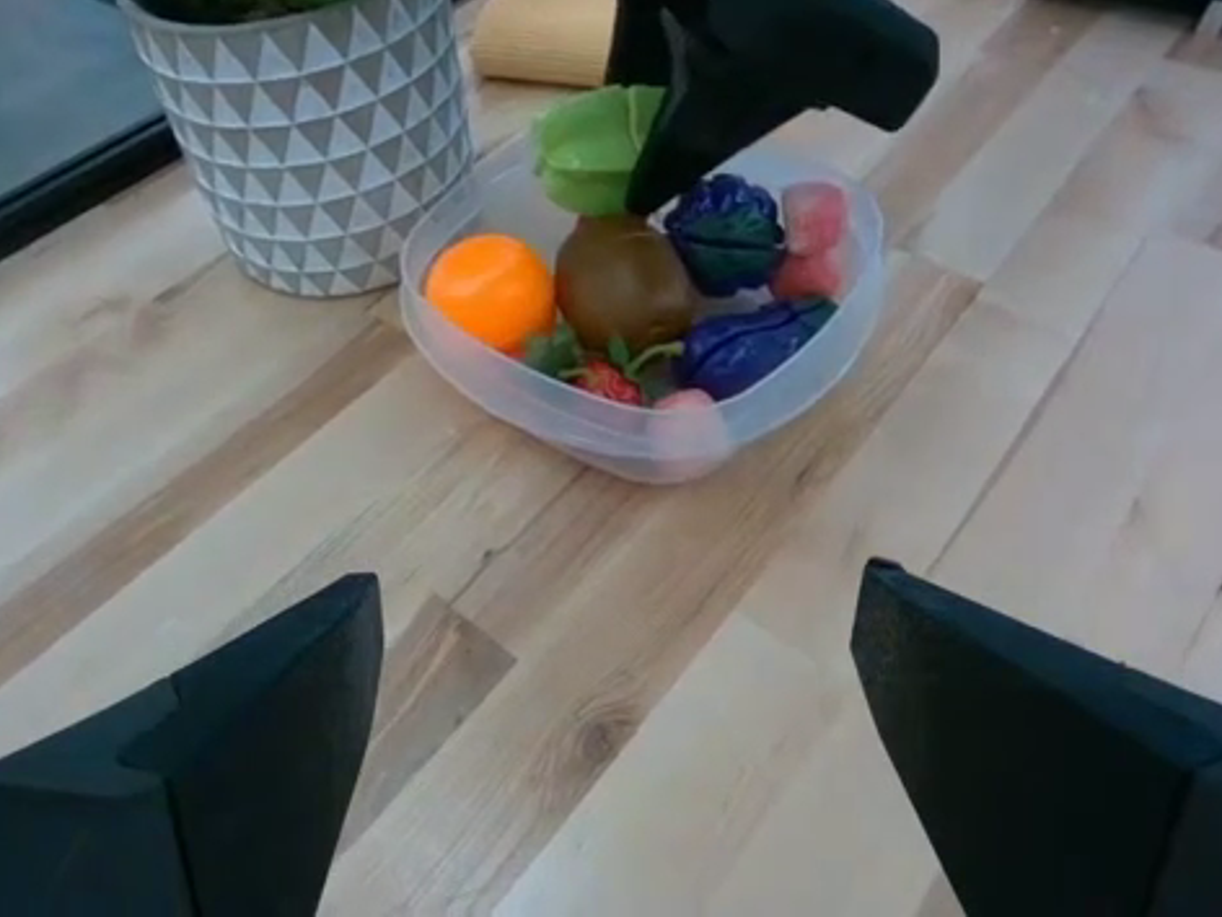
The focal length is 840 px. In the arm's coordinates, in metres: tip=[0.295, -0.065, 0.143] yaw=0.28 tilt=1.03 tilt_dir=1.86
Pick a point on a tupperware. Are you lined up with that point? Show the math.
Tupperware: pixel (583, 428)
Going straight down, the gripper lands at: (581, 885)
Offset right in the picture: about 0.004 m
Offset up in the picture: about 0.131 m
Picture right, in the arm's axes = (cos(yaw), sin(yaw)) = (cos(0.28), sin(0.28)) = (0.961, 0.276)
Picture up, in the arm's axes = (-sin(yaw), cos(yaw)) = (-0.276, 0.961)
Move = offset right * picture right + offset up * picture up = 0.004 * (0.961, 0.276) + 0.131 * (-0.276, 0.961) = (-0.032, 0.127) m
Goal = tip + move = (0.295, -0.065) + (-0.032, 0.127) = (0.263, 0.062) m
Length of the move = sqrt((-0.032)^2 + 0.127^2) = 0.131 m
Lined up (within 0.02 m)? 0.131 >= 0.02, so no
